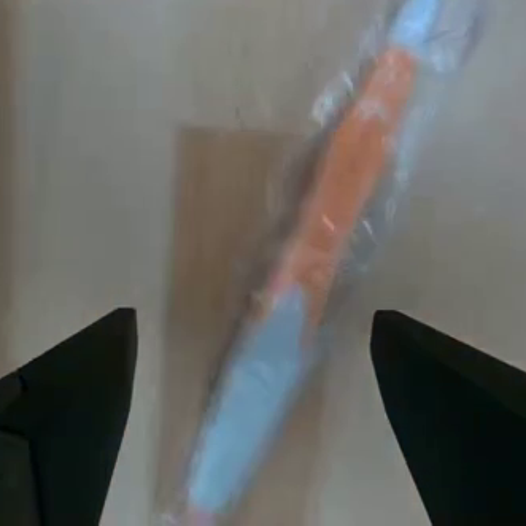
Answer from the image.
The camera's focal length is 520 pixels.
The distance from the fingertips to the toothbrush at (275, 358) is 0.013 meters.
